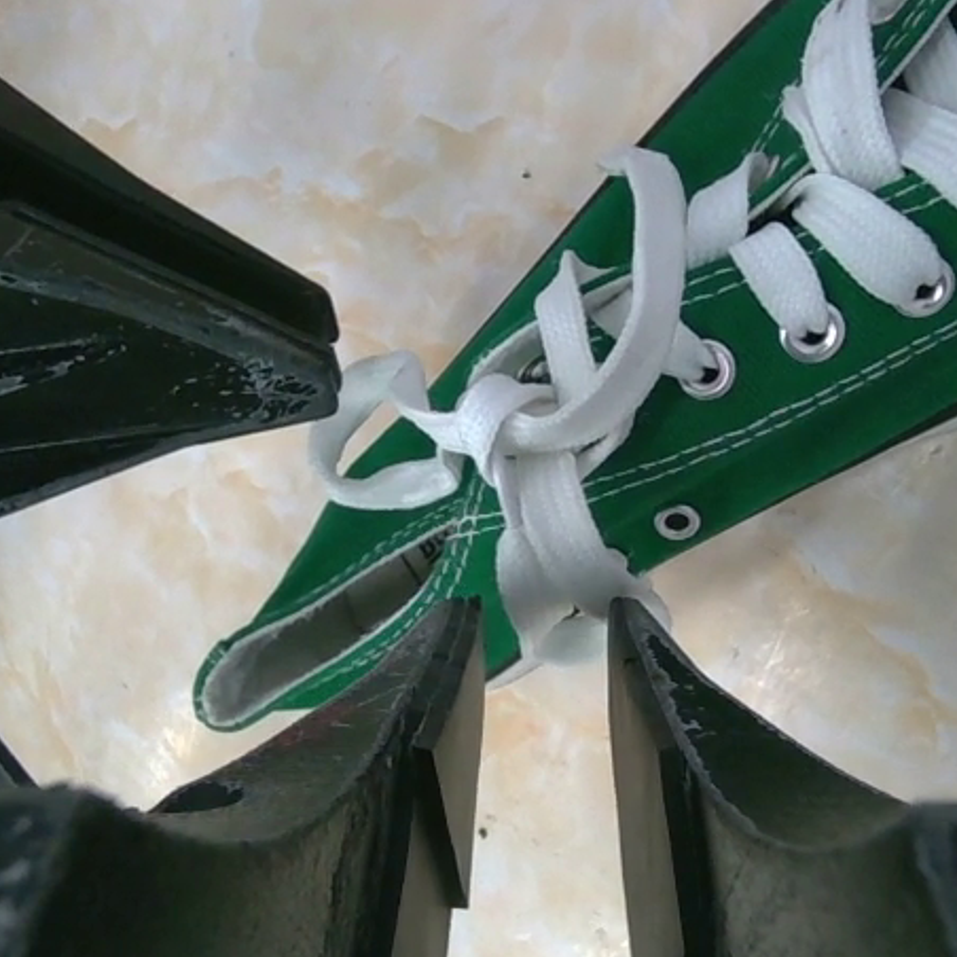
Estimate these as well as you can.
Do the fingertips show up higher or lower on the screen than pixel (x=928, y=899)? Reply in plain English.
In the picture, the fingertips appear higher than pixel (x=928, y=899).
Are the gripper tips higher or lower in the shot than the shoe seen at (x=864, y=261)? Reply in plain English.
In the shot, the gripper tips appear lower than the shoe seen at (x=864, y=261).
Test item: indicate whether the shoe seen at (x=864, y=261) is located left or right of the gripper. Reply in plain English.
The shoe seen at (x=864, y=261) lies to the gripper's right.
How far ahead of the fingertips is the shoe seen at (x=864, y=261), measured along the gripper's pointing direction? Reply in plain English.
Along the tool axis, the shoe seen at (x=864, y=261) sits beyond the tool tip by 1.2 in.
